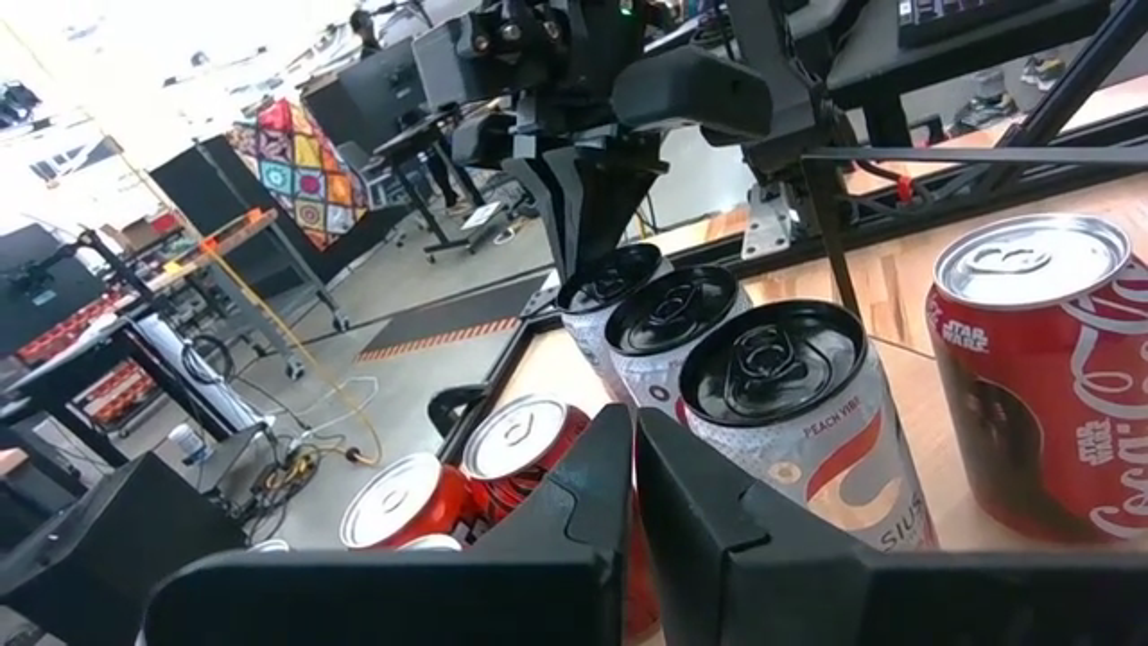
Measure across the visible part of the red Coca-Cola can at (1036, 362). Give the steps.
Real span ~ 12.8 cm
Opposite edges: (1036, 216), (1036, 537)
Span in pixels = 537 - 216 = 321 px
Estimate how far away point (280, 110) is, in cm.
510.3
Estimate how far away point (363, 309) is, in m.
4.481
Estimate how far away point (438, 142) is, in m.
4.432
